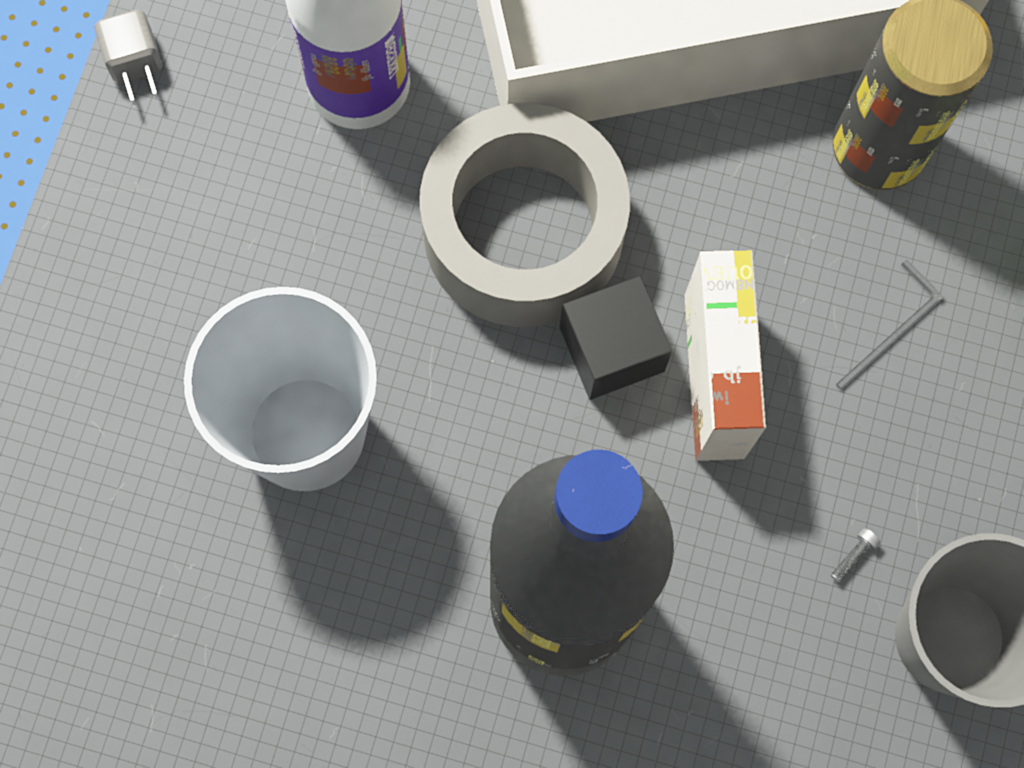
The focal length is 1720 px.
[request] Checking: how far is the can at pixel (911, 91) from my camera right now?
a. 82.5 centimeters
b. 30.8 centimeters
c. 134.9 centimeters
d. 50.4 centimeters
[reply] a.
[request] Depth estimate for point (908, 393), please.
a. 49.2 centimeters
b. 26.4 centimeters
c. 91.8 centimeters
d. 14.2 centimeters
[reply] c.
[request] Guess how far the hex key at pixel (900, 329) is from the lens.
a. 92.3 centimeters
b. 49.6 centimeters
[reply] a.
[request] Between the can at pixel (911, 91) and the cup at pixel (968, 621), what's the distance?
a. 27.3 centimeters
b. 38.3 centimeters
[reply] a.
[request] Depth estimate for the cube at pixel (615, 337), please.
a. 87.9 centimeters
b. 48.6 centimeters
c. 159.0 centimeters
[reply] a.
